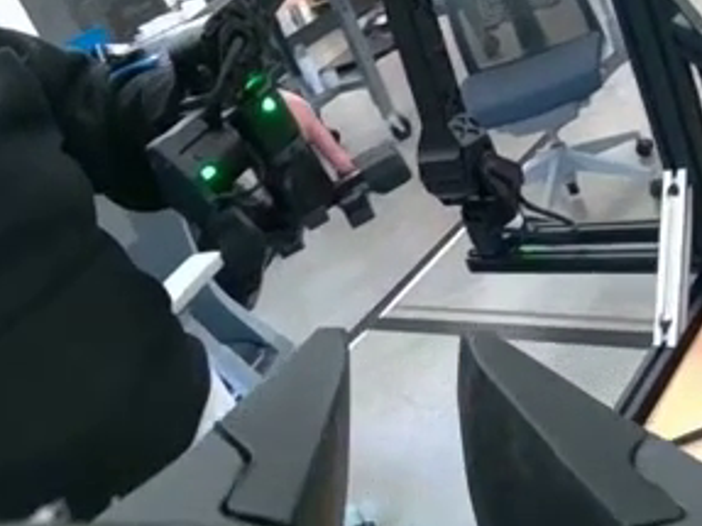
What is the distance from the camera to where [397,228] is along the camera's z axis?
3.44 m

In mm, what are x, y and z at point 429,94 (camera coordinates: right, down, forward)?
(77, -168, 786)

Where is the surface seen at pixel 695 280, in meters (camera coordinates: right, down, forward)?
(0.305, 0.015, 0.709)

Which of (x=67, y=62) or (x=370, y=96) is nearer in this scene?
(x=67, y=62)

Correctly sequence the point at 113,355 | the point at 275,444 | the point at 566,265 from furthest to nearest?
the point at 566,265 → the point at 113,355 → the point at 275,444

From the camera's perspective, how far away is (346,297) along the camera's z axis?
3.04 metres

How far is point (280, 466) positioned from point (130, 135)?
0.64 m

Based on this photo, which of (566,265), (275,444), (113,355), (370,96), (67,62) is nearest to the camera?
(275,444)

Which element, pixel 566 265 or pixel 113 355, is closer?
pixel 113 355

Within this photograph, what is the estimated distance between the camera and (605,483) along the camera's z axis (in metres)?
0.07

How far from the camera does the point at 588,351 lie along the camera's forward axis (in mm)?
2113

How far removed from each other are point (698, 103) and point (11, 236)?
1.805 feet

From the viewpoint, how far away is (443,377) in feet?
7.52

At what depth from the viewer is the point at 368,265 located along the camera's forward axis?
3.23 metres

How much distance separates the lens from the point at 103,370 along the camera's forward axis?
23.48 inches

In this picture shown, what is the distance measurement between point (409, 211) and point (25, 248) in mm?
3020

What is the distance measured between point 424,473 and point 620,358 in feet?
1.89

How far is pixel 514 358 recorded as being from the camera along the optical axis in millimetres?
95

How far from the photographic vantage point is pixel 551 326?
2288 millimetres

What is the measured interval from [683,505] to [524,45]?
10.091 ft

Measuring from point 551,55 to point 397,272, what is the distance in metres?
0.98

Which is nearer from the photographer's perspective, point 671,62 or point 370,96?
point 671,62

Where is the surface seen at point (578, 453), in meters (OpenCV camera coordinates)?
(0.020, 0.017, 0.072)
